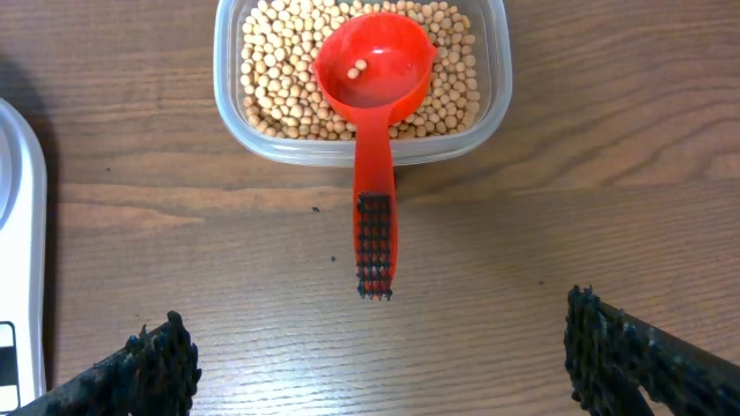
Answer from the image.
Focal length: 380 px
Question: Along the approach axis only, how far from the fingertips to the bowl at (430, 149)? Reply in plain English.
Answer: The bowl is 0.121m ahead.

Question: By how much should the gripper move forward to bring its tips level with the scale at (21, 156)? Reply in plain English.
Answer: The scale: 0.152m.

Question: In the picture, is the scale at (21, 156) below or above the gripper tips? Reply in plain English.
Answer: In the picture, the scale at (21, 156) is above the gripper tips.

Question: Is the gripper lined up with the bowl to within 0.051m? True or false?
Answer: true

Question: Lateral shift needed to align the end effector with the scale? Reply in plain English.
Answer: It comes to 0.218m left.

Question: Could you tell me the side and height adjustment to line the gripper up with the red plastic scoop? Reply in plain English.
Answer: The offset is 0.000m right and 0.036m up.

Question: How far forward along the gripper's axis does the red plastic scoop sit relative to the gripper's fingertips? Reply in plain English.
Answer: About 0.163m.

